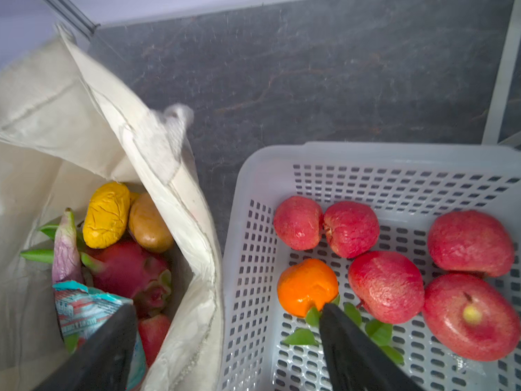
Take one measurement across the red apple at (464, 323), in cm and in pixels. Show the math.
True span ≈ 5.7 cm
Edge pixels: (444, 344), (497, 291)
Apparent span = √((497 - 444)² + (344 - 291)²) = 75 px
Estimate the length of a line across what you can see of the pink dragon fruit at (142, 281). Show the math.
True span ≈ 10.4 cm
Edge pixels: (98, 251), (167, 299)
Apparent span = √((167 - 98)² + (299 - 251)²) = 84 px
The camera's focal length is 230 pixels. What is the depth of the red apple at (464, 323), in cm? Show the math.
Depth = focal length × true span / apparent span = 230 × 5.7 / 75 = 17.5 cm
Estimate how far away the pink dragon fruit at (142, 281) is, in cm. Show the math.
Depth = focal length × true span / apparent span = 230 × 10.4 / 84 = 28.5 cm
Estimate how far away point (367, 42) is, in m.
0.328
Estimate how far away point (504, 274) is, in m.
0.207
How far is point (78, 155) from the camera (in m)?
0.217
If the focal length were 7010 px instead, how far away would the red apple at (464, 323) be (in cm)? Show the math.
Depth = focal length × true span / apparent span = 7010 × 5.7 / 75 = 532.8 cm
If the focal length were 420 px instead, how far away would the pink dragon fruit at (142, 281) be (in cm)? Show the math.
Depth = focal length × true span / apparent span = 420 × 10.4 / 84 = 52.0 cm
